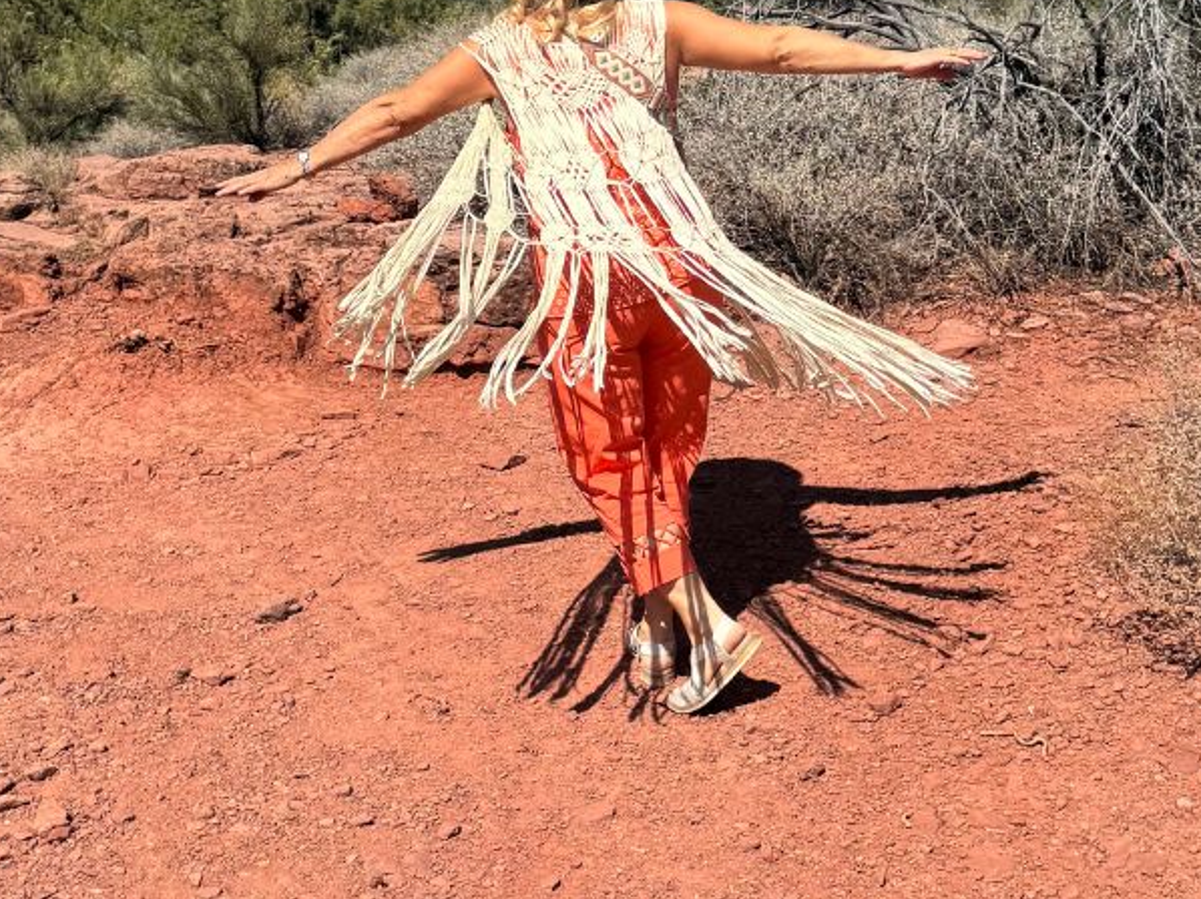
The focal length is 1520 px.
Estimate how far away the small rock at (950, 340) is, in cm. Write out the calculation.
Endpoints: (912, 320), (988, 346)
True size ≈ 28.8 cm
Size in pixels = sqrt((988 - 912)^2 + (346 - 320)^2) = 80 px
Depth = focal length * true size / size in pixels = 1520 * 28.8 / 80 = 547.2 cm
